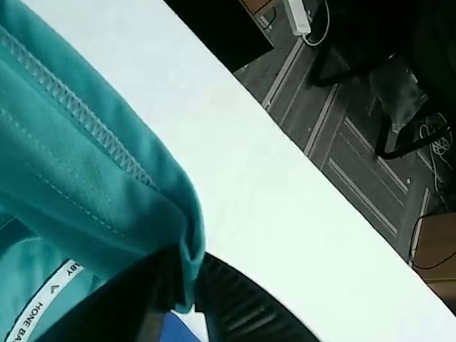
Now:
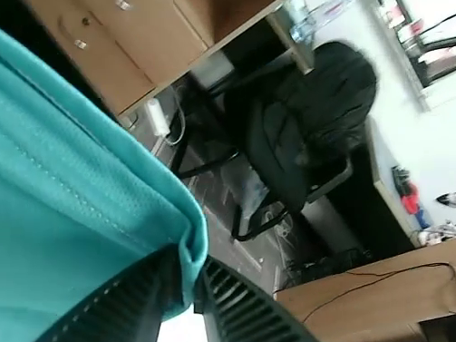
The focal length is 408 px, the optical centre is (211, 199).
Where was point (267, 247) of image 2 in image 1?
[418, 166]
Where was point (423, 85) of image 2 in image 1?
out of view
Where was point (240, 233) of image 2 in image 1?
[386, 150]
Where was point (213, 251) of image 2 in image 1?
[352, 169]
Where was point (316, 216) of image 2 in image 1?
out of view
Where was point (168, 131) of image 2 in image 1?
[308, 31]
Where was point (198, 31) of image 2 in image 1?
out of view
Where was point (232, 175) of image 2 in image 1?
[382, 81]
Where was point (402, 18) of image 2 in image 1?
out of view
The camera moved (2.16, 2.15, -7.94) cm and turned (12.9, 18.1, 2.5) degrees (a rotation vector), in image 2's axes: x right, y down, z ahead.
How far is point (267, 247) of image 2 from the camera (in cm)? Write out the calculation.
Same point in image 1: (418, 166)
Lens distortion: small
Without the rotation = (418, 166) rotated by (-12.9, -18.1, -2.5) degrees = (275, 252)
Shift in x = 275 − 267 = 8 px, too small to triangulate
Estimated depth ≈ 213.2 cm
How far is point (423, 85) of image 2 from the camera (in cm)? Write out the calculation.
Same point in image 1: out of view, so can't triangulate
Estimated depth ≈ 210.3 cm
